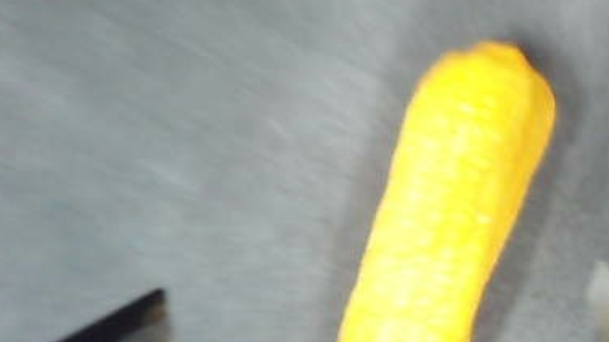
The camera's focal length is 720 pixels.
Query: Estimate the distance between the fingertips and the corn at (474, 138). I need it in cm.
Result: 8.0cm
